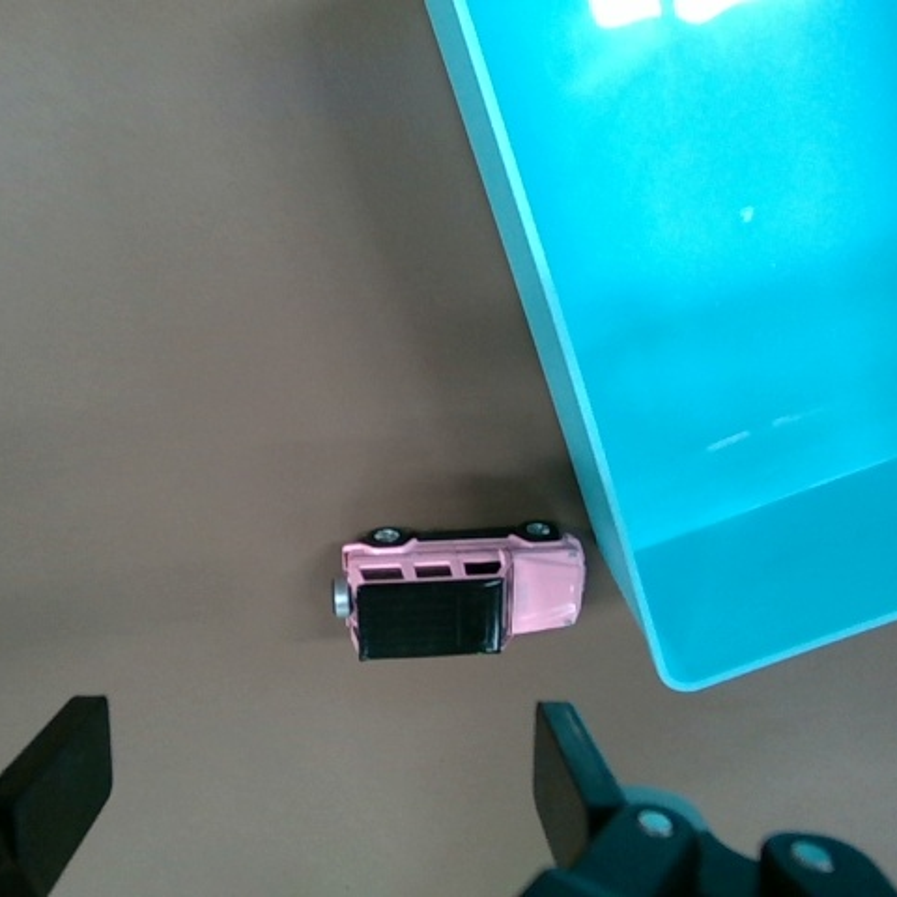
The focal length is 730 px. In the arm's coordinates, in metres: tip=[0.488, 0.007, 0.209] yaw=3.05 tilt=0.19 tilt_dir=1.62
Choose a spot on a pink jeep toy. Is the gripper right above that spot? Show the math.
Pink jeep toy: pixel (415, 593)
Where the gripper would land: (337, 442)
Offset right in the image ≈ 0.036 m
Offset up in the image ≈ -0.063 m
Image right, in the arm's axes = (cos(yaw), sin(yaw)) = (cos(3.05), sin(3.05)) = (-0.996, 0.091)
Image up, in the arm's axes = (-sin(yaw), cos(yaw)) = (-0.091, -0.996)
Move = offset right · image right + offset up · image up = 0.036 · (-0.996, 0.091) + (-0.063) · (-0.091, -0.996) = (-0.030, 0.066) m
Target = tip + move = (0.488, 0.007) + (-0.030, 0.066) = (0.458, 0.073) m
Distance to move = √((-0.030)² + 0.066²) = 0.072 m
Lined up (within 0.02 m)? 0.072 ≥ 0.02, so no
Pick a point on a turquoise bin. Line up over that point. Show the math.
Turquoise bin: pixel (727, 182)
Where the gripper would land: (337, 442)
Offset right in the image ≈ 0.184 m
Offset up in the image ≈ 0.123 m
Image right, in the arm's axes = (cos(yaw), sin(yaw)) = (cos(3.05), sin(3.05)) = (-0.996, 0.091)
Image up, in the arm's axes = (-sin(yaw), cos(yaw)) = (-0.091, -0.996)
Move = offset right · image right + offset up · image up = 0.184 · (-0.996, 0.091) + 0.123 · (-0.091, -0.996) = (-0.194, -0.106) m
Target = tip + move = (0.488, 0.007) + (-0.194, -0.106) = (0.294, -0.099) m
Distance to move = √((-0.194)² + (-0.106)²) = 0.221 m
Already lined up (within 0.02 m)? 0.221 ≥ 0.02, so no
